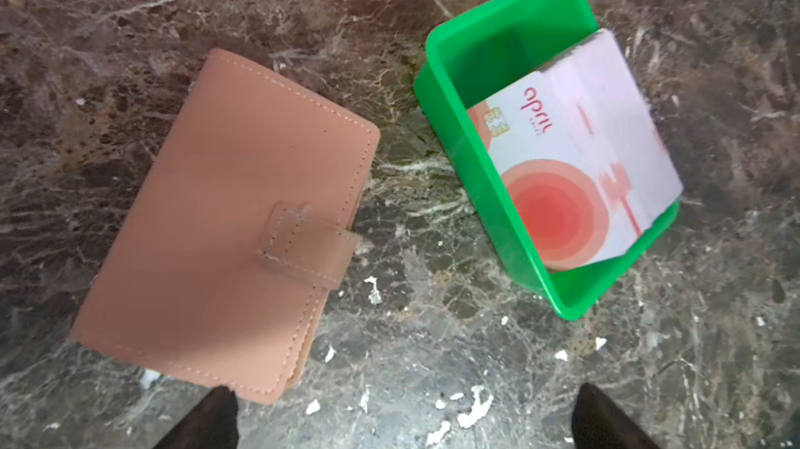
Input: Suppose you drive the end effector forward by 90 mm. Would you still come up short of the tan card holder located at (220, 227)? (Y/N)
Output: N
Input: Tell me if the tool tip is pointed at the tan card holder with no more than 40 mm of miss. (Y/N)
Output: N
